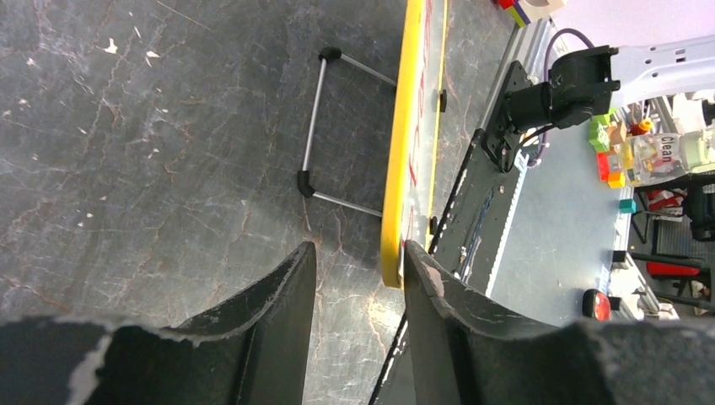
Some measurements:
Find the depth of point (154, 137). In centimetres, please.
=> 26.5
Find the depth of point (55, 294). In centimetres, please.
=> 22.2
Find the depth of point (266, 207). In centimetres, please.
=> 31.3
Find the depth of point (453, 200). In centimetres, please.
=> 47.4
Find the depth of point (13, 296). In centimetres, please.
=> 21.1
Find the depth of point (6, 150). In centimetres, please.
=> 21.5
